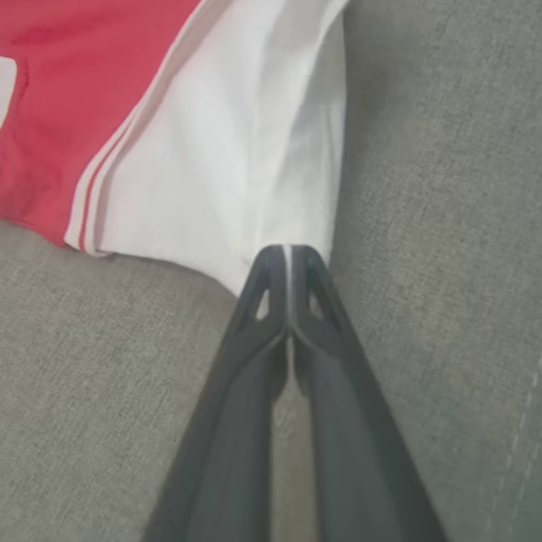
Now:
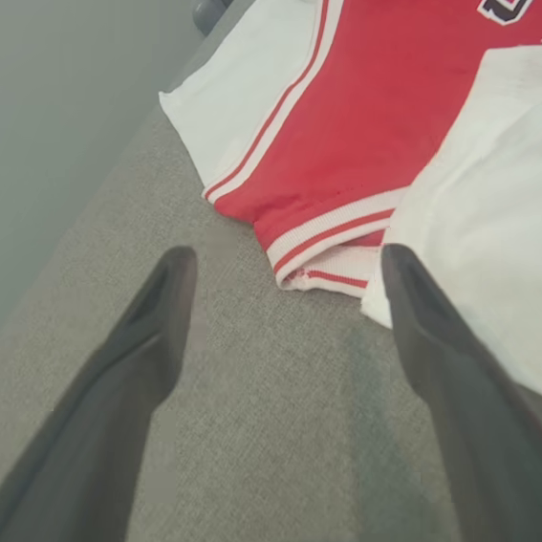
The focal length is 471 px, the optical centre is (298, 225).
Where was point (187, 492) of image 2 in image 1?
out of view
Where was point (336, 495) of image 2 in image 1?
out of view
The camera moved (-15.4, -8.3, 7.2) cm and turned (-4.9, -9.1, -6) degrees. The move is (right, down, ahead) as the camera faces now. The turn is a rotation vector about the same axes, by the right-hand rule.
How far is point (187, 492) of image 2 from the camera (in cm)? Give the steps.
In image 1: out of view, so can't triangulate
Depth by eye: about 17.9 cm
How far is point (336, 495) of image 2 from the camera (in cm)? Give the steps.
In image 1: out of view, so can't triangulate
Depth by eye: about 15.5 cm
